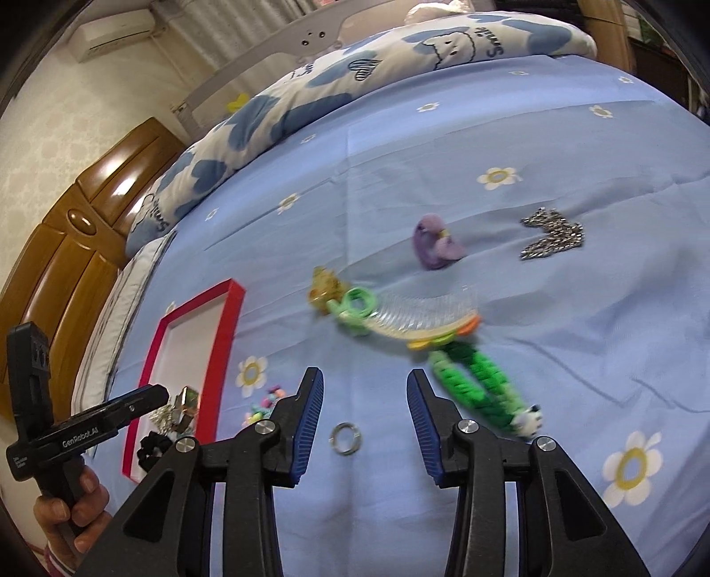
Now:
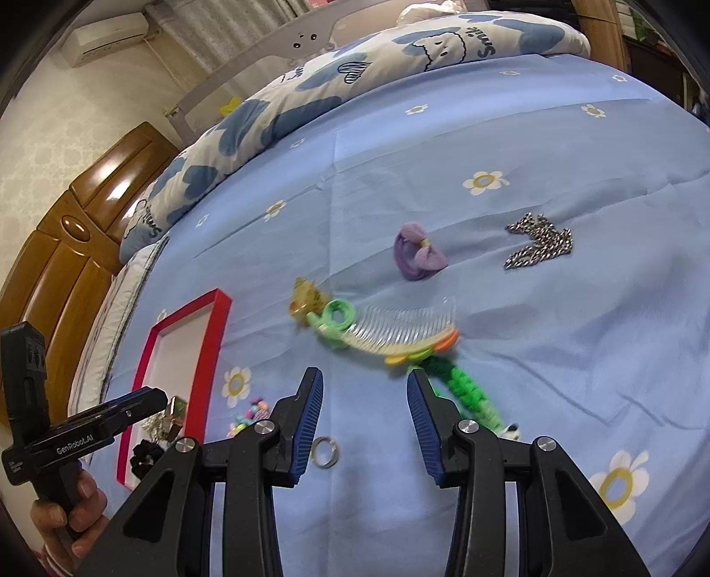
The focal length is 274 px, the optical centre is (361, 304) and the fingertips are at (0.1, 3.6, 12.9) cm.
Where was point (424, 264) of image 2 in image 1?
[444, 253]
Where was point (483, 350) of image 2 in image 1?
[502, 336]
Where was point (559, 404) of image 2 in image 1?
[576, 387]
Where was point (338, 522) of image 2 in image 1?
[361, 509]
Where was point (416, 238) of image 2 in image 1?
[436, 228]
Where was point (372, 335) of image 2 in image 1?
[393, 321]
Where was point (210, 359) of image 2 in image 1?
[223, 349]
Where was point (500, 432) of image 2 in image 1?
[522, 413]
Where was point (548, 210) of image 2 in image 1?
[560, 205]
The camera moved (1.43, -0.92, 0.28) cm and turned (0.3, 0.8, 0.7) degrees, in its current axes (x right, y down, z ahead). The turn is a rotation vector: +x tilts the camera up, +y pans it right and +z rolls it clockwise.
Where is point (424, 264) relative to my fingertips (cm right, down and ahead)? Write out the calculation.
In image 1: (444, 253)
Lens distortion: too large to triangulate
Depth by eye ≈ 21.6 cm
Right of the camera ≈ 5.2 cm
Down from the camera ≈ -3.3 cm
Offset = (right, down, depth) − fingertips = (5.2, -3.3, 21.6) − (0.1, 3.6, 12.9) = (5.1, -6.9, 8.7) cm
Would the fingertips close on that exact spot? no
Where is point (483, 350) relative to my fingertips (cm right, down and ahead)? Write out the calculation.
In image 1: (502, 336)
Lens distortion: too large to triangulate
Depth by eye ≈ 16.9 cm
Right of the camera ≈ 8.2 cm
Down from the camera ≈ 3.1 cm
Offset = (right, down, depth) − fingertips = (8.2, 3.1, 16.9) − (0.1, 3.6, 12.9) = (8.1, -0.5, 4.0) cm
Would the fingertips close on that exact spot? no
